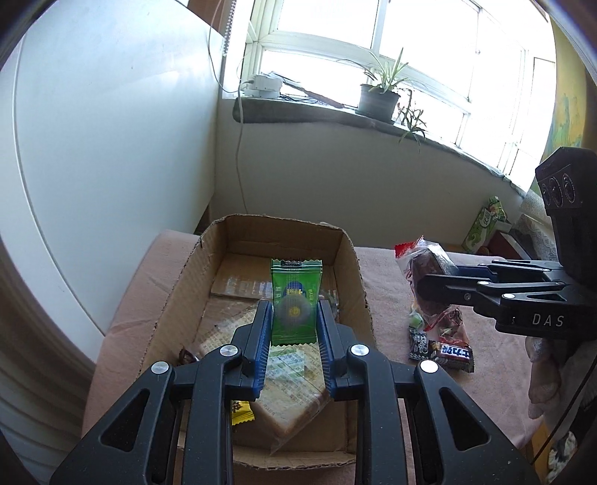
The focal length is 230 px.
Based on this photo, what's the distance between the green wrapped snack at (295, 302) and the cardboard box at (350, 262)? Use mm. about 157mm
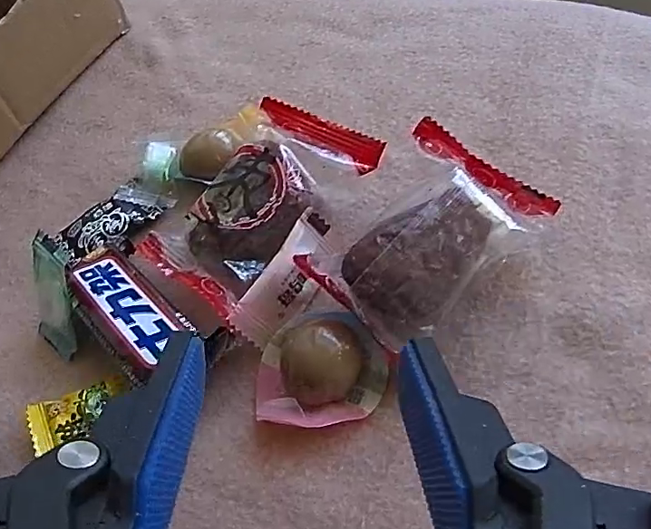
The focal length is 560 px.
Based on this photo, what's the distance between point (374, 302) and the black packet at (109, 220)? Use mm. about 118mm
